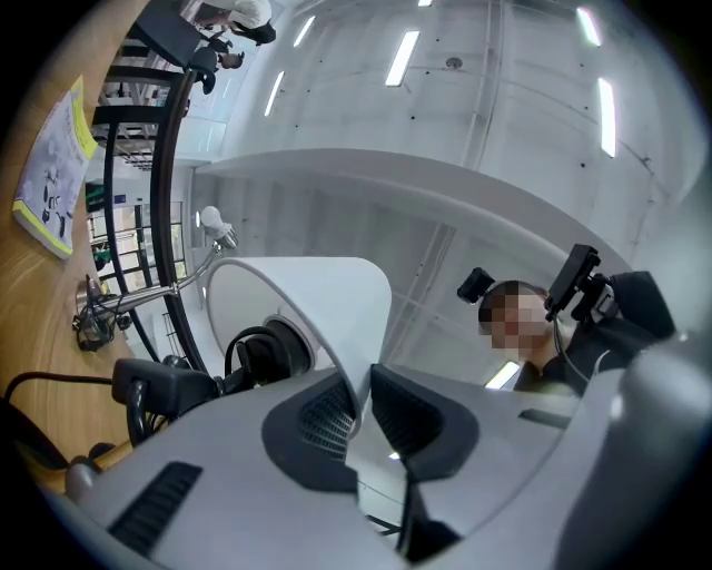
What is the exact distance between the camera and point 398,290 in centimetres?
261.4

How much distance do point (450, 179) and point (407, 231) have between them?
145.0cm

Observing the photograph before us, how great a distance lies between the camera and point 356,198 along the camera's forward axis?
8.600 feet

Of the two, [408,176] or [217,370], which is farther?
[217,370]

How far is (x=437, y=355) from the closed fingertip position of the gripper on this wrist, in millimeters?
2921

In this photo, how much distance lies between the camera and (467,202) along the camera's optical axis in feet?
2.89

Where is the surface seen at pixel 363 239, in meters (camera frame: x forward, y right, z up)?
(2.774, 0.089, 0.756)

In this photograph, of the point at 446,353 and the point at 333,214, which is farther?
the point at 333,214

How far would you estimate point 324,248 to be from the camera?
326.2cm

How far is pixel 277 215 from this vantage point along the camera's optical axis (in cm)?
364.0

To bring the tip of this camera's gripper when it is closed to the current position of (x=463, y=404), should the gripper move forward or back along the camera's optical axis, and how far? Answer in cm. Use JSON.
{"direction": "back", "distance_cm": 5.6}

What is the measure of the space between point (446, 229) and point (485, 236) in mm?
506

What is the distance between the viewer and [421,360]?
8.717 ft

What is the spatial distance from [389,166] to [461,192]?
0.54 meters

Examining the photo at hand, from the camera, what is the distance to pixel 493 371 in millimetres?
2018

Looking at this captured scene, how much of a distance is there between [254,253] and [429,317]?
15.521 feet

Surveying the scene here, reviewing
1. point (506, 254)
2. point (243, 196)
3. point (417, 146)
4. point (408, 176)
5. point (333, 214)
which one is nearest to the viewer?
point (408, 176)

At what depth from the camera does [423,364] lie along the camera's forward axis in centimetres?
265.4

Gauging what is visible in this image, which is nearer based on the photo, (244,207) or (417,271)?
(417,271)

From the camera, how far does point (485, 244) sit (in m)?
1.81

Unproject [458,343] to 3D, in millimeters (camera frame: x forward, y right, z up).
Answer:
(2254, 1532, -895)

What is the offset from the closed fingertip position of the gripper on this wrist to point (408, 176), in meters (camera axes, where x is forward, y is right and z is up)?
(0.919, 0.347, 0.810)

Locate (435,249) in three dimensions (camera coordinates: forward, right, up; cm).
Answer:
(213.5, 105.1, 47.1)

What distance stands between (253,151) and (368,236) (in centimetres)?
371.4

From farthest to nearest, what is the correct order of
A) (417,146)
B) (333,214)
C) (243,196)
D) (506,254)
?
1. (243,196)
2. (333,214)
3. (417,146)
4. (506,254)

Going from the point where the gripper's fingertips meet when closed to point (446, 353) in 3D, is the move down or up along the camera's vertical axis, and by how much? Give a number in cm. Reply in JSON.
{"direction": "down", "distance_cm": 104.7}

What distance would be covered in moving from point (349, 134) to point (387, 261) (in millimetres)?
2450
